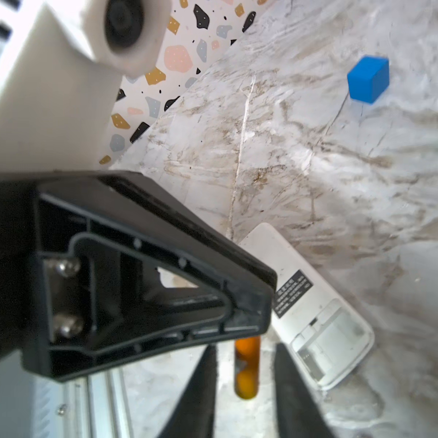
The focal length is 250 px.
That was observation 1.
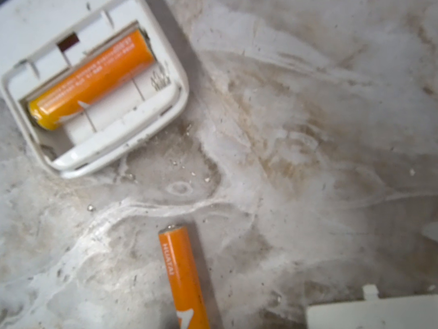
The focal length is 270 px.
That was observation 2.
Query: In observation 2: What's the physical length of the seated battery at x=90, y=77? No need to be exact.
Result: Around 4 cm, longest side.
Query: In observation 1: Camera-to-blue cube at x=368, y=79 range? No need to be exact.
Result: It's about 25 cm away.
